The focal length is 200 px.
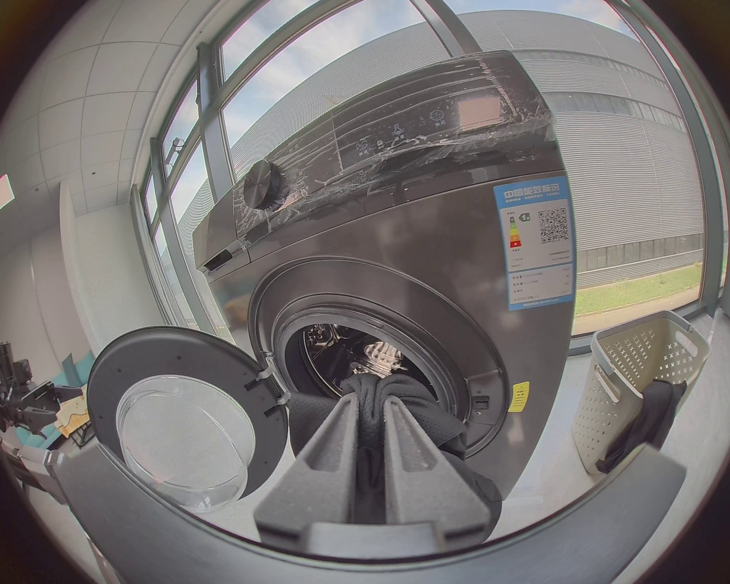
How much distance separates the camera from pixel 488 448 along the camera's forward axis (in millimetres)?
230

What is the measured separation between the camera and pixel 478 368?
0.199 m

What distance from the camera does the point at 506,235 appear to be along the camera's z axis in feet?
0.446

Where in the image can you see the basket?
(632, 365)

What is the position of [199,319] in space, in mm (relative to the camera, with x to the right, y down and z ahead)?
(-2112, 349, 2035)

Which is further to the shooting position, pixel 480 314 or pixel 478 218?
pixel 480 314

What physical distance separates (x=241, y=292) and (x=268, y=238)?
0.137m

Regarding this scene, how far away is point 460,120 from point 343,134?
102 mm

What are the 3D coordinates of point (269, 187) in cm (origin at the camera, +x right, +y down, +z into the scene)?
(-10.6, -11.5, 19.1)

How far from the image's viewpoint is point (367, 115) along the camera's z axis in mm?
140

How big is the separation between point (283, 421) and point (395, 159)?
1.652ft

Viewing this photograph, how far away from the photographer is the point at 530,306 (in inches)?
5.74

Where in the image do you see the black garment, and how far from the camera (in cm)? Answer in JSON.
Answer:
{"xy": [370, 403], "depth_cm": 8.0}

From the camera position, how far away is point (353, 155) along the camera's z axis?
0.154 meters

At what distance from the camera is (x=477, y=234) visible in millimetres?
146

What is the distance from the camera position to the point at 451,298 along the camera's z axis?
17.6 cm

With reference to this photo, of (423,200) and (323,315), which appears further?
(323,315)

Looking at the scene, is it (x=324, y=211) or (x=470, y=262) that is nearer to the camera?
(x=470, y=262)

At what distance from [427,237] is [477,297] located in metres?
0.070
